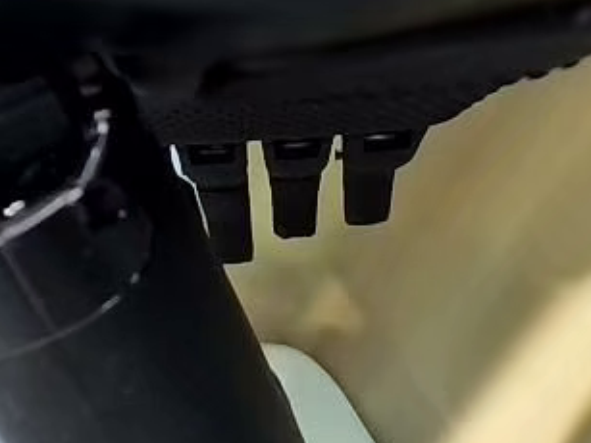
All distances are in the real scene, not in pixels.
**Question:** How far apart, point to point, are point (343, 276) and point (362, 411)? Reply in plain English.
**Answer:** Going straight from point (343, 276) to point (362, 411) covers 2.2 in.

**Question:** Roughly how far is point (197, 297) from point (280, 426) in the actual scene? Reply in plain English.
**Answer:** The distance separating point (197, 297) and point (280, 426) is roughly 0.9 in.

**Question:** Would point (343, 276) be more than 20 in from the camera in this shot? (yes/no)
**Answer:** No.

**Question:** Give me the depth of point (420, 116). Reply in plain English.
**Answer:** The scene depth at point (420, 116) is 3.2 in.

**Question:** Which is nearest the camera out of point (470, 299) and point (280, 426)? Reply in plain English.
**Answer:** For point (470, 299) versus point (280, 426), closer to the camera is point (280, 426).

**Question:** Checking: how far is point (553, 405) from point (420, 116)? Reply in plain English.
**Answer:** Point (553, 405) and point (420, 116) are 4.4 in apart.

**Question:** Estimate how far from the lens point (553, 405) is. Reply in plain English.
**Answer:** From the lens, point (553, 405) is about 6.3 in away.

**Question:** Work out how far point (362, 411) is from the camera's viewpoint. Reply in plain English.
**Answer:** The z-distance from the camera to point (362, 411) is 8.8 in.

